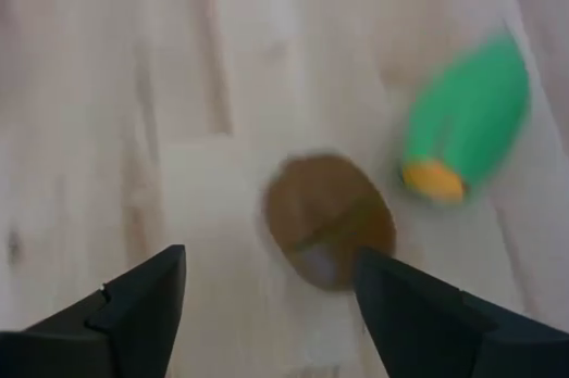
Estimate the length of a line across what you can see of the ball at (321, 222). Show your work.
True size ≈ 5.5 cm
Edge pixels: (283, 254), (370, 182)
Size in pixels = √((370 − 283)² + (254 − 182)²) = 113 px
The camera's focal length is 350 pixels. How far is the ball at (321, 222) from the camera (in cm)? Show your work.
Distance = focal length × true size / size in pixels = 350 × 5.5 / 113 = 17.0 cm
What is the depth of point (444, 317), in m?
0.066
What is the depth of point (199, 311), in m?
0.195
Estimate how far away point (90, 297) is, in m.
0.070
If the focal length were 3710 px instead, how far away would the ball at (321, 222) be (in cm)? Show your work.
Distance = focal length × true size / size in pixels = 3710 × 5.5 / 113 = 180.6 cm
